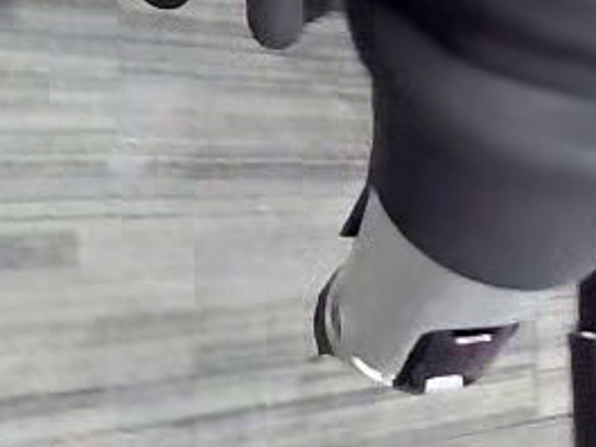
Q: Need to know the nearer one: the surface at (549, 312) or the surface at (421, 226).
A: The surface at (421, 226)
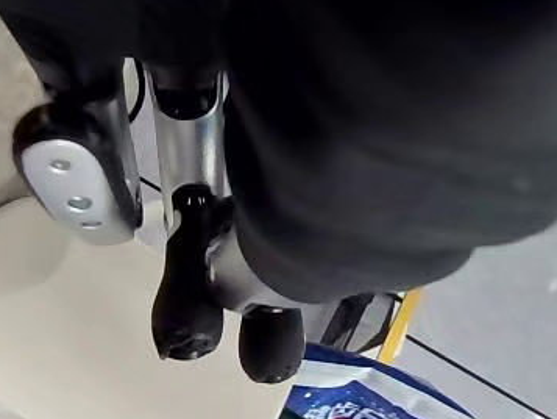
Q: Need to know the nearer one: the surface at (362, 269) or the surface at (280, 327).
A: The surface at (362, 269)
